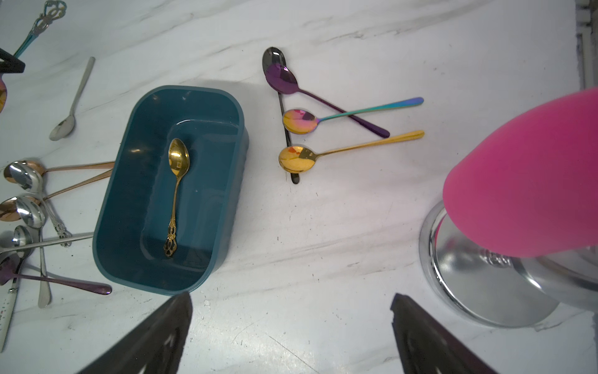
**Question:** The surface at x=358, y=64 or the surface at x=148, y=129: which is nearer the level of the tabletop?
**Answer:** surface at x=358, y=64

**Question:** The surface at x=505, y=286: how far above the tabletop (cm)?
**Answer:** 2.2

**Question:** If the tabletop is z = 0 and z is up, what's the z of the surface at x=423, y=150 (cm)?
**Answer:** 0.0

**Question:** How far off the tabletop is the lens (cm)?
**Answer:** 29.9

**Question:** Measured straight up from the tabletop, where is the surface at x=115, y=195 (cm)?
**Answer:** 5.8

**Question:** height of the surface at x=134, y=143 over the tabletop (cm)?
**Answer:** 5.4

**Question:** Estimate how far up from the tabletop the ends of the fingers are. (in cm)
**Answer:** 19.7

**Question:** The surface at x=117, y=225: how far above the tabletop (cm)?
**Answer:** 4.4

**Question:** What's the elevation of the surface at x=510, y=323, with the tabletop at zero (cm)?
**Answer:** 2.0

